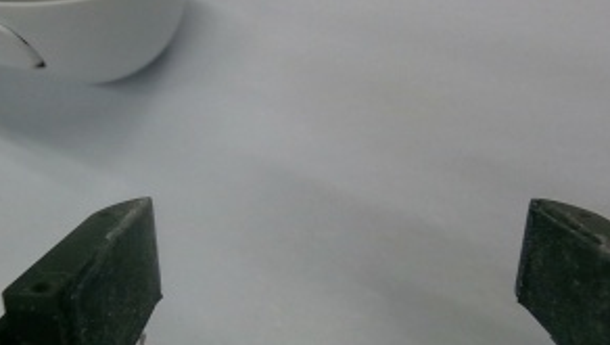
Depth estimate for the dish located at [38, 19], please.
14.5cm
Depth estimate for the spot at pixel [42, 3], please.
14.2cm
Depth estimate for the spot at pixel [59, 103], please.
20.9cm
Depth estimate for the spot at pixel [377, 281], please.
14.4cm
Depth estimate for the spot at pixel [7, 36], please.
14.7cm
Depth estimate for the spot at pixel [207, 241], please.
16.3cm
